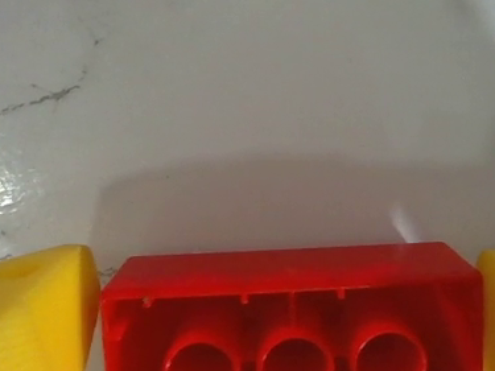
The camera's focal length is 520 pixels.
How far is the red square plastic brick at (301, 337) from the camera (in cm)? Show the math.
True span: about 6.4 cm
Endpoints: (103, 337), (481, 337)
Span in pixels = 481 - 103 = 378 px
Depth = focal length * true span / span in pixels = 520 * 6.4 / 378 = 8.8 cm
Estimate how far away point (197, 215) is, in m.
0.107
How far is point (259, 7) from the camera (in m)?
0.105
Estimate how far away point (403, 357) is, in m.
0.089
